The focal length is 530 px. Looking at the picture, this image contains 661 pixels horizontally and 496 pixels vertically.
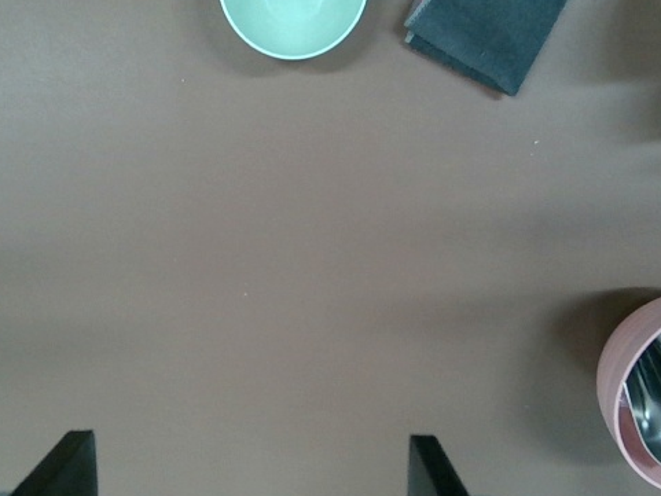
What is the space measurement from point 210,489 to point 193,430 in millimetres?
77

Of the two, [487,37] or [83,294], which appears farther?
[83,294]

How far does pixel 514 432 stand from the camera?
583 mm

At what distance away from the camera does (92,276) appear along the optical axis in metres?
0.517

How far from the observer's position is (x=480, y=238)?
530 mm

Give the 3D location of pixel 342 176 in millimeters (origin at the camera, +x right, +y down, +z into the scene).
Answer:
(11, -68, 508)

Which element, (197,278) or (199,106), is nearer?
(199,106)

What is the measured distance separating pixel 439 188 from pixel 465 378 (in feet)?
0.664

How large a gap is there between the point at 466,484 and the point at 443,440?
0.063 meters

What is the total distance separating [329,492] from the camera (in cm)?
59.0

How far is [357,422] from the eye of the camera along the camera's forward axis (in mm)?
570

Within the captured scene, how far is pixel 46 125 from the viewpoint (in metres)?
0.480

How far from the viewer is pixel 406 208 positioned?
51.9 cm

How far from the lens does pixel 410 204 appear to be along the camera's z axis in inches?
20.38

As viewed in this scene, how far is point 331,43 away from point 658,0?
29.6 centimetres

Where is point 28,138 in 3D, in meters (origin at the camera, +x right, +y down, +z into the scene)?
(-0.286, -0.104, 0.482)

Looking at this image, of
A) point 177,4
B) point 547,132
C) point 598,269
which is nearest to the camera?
point 177,4

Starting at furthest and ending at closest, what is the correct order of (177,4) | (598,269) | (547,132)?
1. (598,269)
2. (547,132)
3. (177,4)

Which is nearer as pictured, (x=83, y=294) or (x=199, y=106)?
(x=199, y=106)

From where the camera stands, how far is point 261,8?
0.457 metres

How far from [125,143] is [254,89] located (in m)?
0.132

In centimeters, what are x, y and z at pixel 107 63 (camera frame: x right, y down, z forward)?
(-20.3, -16.8, 47.1)

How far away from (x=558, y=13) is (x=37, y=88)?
46.9 centimetres
